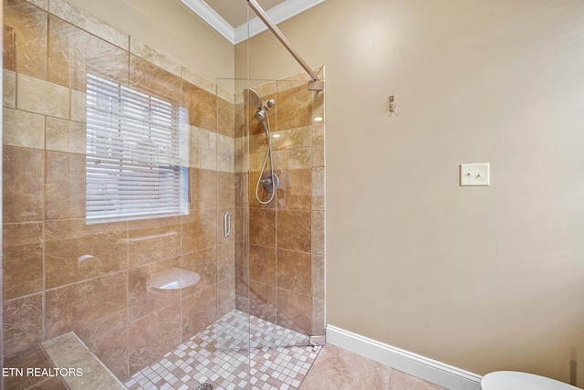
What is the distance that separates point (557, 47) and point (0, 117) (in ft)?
7.66

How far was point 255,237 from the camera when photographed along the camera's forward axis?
1.75 meters

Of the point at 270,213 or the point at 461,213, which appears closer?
the point at 461,213

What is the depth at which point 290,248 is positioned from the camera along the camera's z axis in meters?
1.62

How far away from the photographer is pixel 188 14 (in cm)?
155

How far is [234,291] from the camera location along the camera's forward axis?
180 cm

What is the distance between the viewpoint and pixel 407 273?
1.26 meters

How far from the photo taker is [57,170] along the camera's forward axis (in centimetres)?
96

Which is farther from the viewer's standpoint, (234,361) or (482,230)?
(234,361)

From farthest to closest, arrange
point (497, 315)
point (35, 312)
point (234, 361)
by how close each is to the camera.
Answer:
point (234, 361) → point (497, 315) → point (35, 312)

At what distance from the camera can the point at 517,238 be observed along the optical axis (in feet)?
3.37

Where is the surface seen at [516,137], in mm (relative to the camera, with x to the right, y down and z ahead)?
(1084, -277, 1019)

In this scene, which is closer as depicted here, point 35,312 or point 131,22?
point 35,312

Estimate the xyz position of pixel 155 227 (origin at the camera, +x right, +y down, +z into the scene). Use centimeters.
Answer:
(-87, 21, 134)

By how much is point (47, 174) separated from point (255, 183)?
1093 mm

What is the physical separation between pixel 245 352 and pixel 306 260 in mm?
721

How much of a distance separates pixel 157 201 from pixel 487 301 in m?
1.96

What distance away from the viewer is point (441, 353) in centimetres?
118

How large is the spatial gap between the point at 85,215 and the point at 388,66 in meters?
1.86

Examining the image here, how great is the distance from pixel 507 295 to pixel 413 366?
644mm

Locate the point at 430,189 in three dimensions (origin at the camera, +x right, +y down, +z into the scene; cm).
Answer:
(78, -3, 120)

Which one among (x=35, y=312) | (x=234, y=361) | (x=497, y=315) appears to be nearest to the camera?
(x=35, y=312)

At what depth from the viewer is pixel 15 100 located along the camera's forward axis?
0.85 meters
